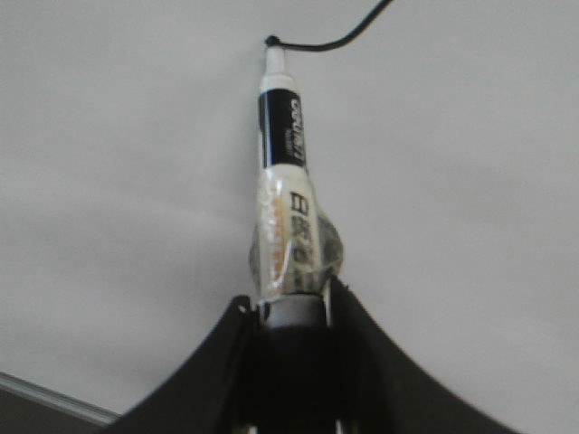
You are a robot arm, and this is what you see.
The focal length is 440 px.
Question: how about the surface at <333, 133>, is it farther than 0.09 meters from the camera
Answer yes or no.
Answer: Yes

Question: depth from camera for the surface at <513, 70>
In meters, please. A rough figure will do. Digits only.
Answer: 0.18

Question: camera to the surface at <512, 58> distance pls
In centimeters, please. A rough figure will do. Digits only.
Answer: 18

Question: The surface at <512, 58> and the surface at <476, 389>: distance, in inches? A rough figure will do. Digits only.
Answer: 6

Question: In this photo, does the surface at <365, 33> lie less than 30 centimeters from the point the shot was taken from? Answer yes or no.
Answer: Yes

